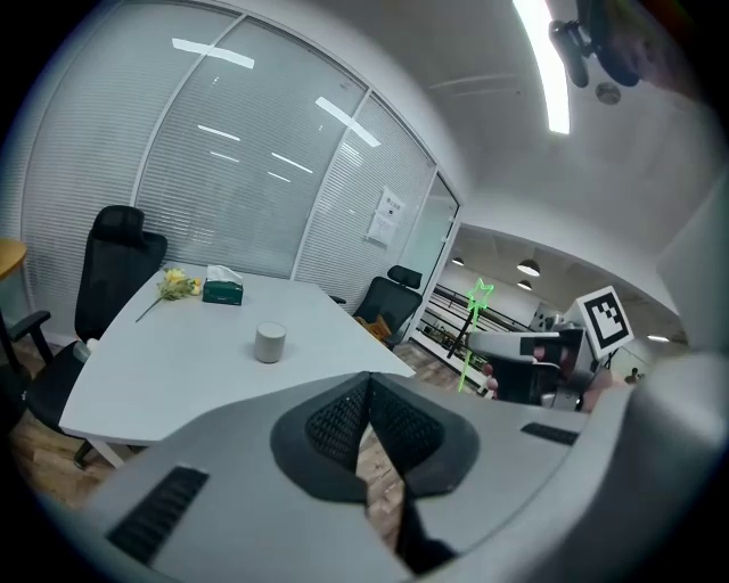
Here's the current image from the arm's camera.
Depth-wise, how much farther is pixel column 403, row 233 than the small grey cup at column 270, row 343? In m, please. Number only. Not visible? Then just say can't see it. 1.32
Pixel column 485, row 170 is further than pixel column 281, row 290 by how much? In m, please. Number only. 1.25
